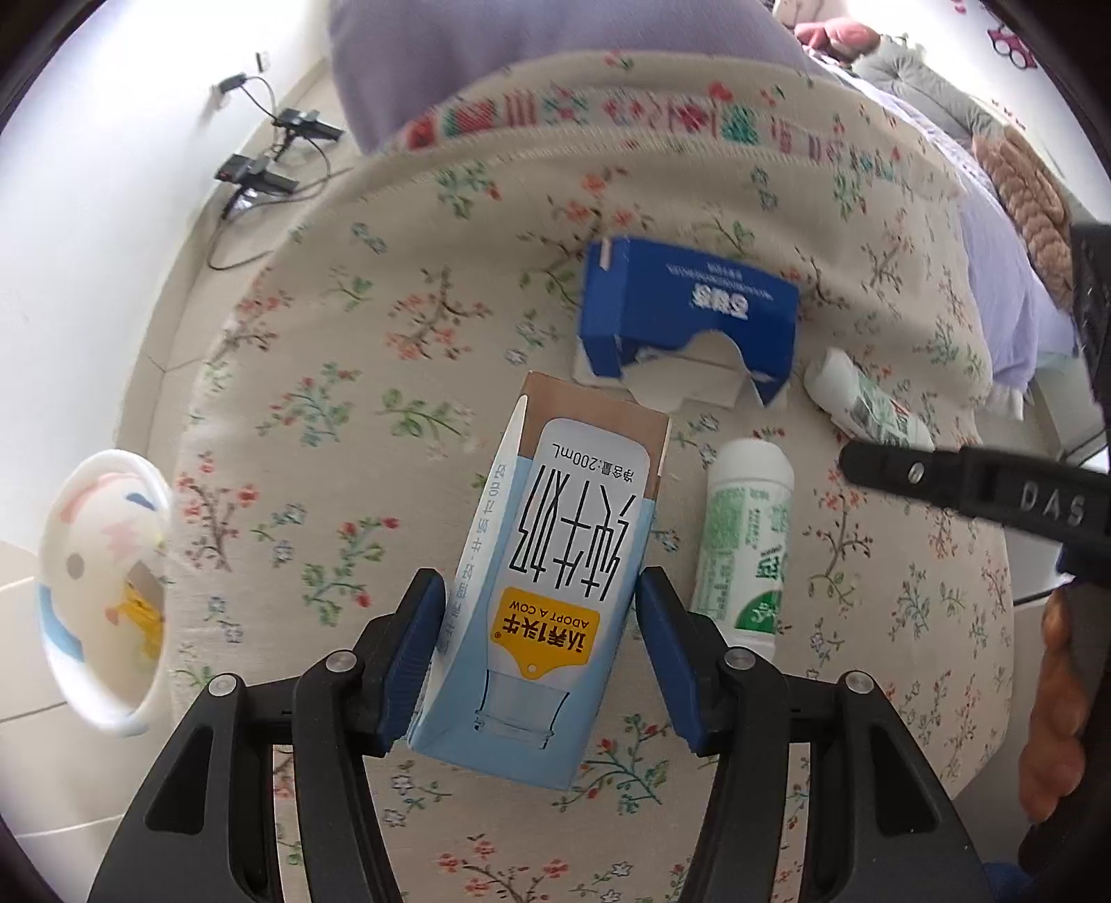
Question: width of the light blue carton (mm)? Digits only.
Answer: 45

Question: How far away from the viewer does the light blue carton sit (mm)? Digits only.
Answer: 104

